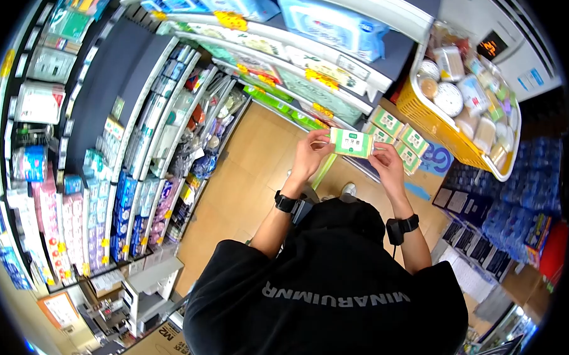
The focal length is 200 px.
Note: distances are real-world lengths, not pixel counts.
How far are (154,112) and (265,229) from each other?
984 mm

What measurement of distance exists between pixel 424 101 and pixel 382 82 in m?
0.13

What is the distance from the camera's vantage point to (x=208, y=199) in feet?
5.88

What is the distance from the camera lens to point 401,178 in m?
0.41

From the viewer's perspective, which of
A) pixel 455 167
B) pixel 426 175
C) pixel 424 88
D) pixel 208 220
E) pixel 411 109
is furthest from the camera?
pixel 208 220

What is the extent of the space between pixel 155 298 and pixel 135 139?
2.33 meters

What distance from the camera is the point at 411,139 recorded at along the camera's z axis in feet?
1.94

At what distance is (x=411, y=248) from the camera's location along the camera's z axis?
389mm

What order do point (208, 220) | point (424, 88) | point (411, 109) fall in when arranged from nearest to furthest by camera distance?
point (424, 88) → point (411, 109) → point (208, 220)

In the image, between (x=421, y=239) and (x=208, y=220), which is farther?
(x=208, y=220)

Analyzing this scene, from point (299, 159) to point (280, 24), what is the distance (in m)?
0.31

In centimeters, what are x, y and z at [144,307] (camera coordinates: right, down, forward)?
(-181.8, 172.3, 162.2)

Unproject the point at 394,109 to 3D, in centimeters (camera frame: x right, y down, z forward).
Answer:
(41.2, -25.3, 61.5)

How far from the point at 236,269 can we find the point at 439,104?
1.853 ft

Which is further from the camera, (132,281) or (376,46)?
(132,281)

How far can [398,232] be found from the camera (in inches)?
15.68

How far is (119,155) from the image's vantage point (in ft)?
2.57

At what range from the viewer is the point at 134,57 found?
0.72 m

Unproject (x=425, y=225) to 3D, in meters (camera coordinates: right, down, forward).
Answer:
(1.266, 0.434, 1.380)

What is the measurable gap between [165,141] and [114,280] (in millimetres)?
1188

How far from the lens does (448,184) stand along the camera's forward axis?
1.29 meters

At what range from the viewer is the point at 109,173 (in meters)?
0.77

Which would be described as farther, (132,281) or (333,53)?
(132,281)
